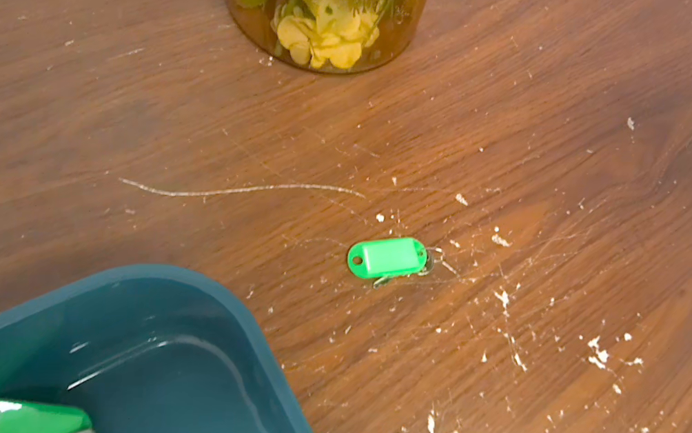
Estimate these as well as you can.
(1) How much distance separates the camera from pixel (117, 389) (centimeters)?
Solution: ~23.5 centimeters
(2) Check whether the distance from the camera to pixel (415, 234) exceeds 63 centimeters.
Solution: no
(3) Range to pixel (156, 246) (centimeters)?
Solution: ~26.9 centimeters
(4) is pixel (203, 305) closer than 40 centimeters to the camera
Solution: yes
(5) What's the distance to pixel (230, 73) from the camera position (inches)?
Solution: ~12.6 inches
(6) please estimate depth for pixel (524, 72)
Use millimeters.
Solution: ~356 millimeters
